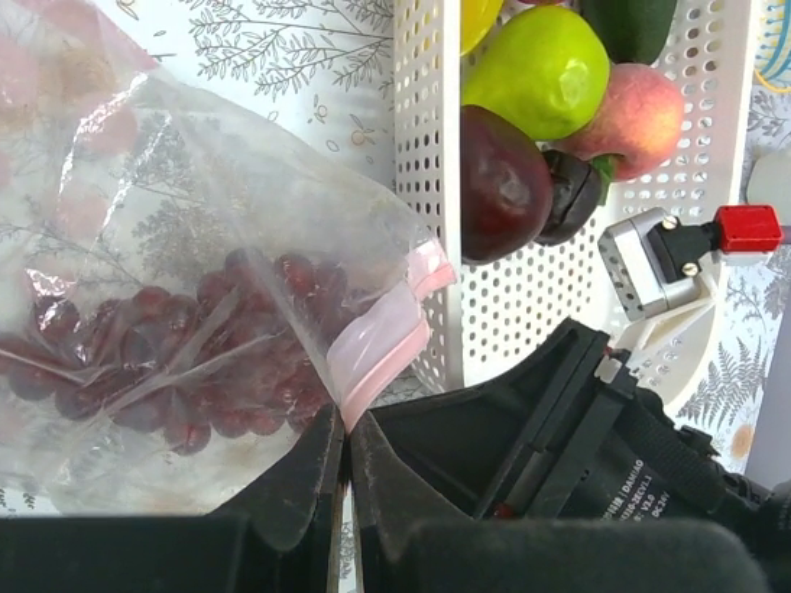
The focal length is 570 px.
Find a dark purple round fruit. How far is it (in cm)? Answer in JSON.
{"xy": [505, 184], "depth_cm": 29.5}
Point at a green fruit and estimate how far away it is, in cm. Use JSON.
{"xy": [541, 75], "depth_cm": 31.0}
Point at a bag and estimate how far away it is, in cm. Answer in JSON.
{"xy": [146, 282], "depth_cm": 27.4}
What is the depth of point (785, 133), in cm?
53.3
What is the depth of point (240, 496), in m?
0.086
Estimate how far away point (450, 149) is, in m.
0.262
